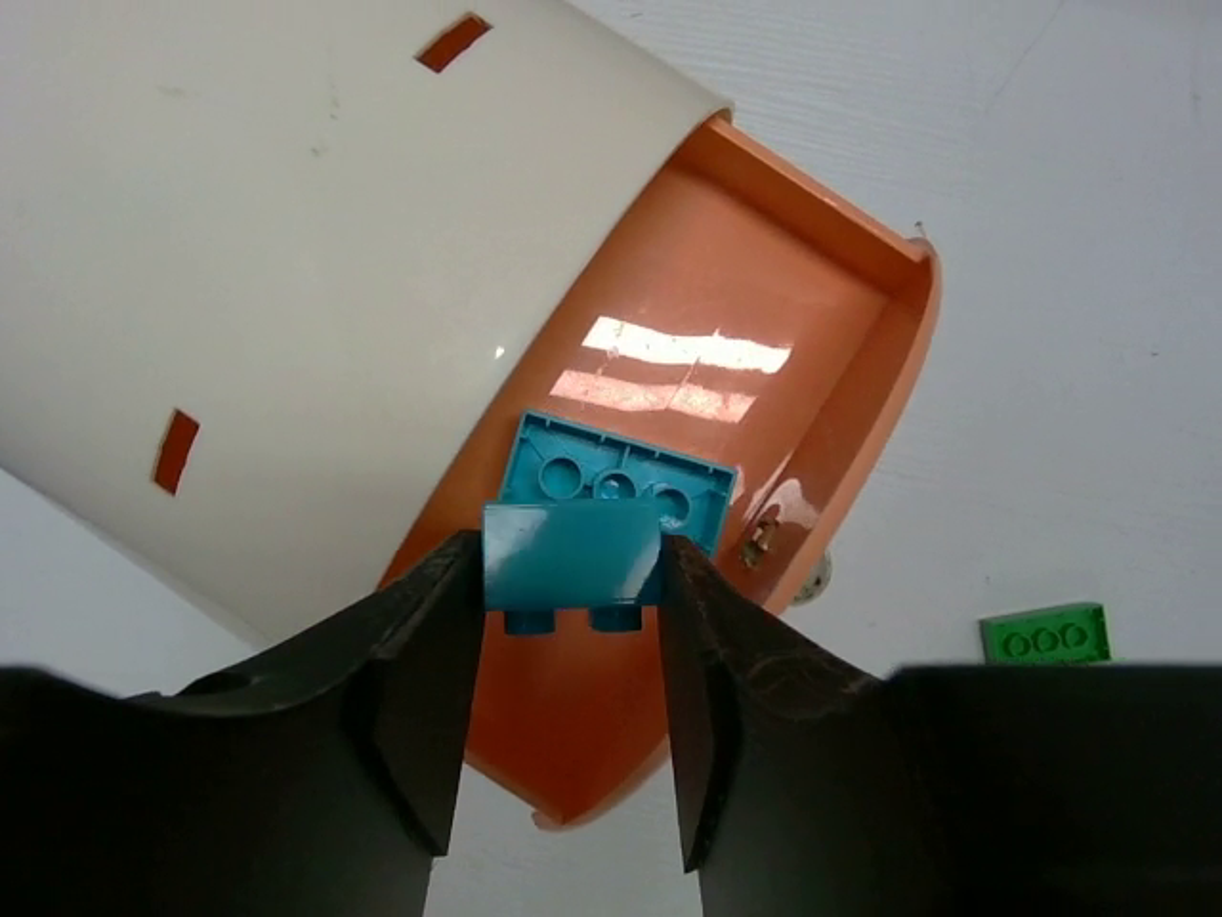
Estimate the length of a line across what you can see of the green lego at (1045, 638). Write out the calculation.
True size ~ 6.8 cm
Endpoints: (983, 647), (1104, 630)
Size in the image = sqrt((1104 - 983)**2 + (647 - 630)**2) = 122 px
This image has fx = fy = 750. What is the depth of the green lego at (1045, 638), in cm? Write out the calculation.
Distance from the camera = focal length * true size / size in the image = 750 * 6.8 / 122 = 41.8 cm
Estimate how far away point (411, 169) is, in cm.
16.6
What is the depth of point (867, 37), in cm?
41.9
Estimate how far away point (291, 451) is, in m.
0.17
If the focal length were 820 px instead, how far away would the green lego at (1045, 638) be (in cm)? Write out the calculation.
Distance from the camera = focal length * true size / size in the image = 820 * 6.8 / 122 = 45.7 cm
